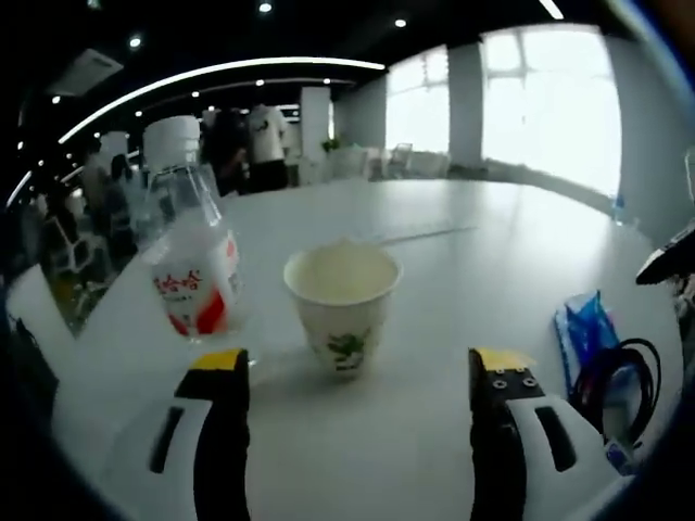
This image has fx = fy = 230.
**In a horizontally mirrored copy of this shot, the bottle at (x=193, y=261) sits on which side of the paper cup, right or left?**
right

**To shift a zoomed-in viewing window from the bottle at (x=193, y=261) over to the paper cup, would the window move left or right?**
right

